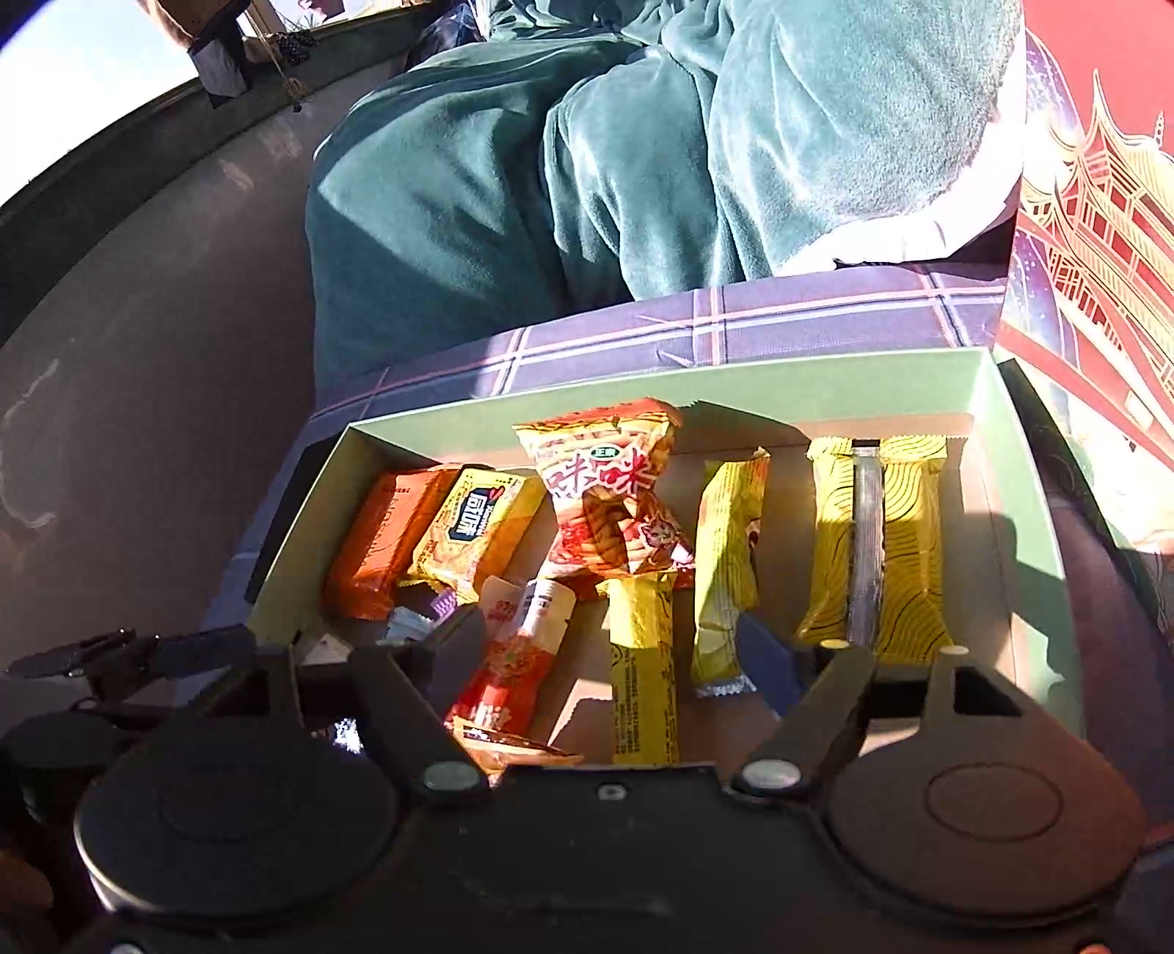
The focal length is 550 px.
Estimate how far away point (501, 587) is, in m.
0.262
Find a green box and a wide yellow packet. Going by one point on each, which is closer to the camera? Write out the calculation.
Green box: pixel (1004, 588), depth ≈ 18.4 cm
Wide yellow packet: pixel (731, 498), depth ≈ 23.1 cm
Compare the depths: 18.4 < 23.1
Answer: green box
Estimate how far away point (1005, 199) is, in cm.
22.1
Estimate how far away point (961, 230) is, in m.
0.251
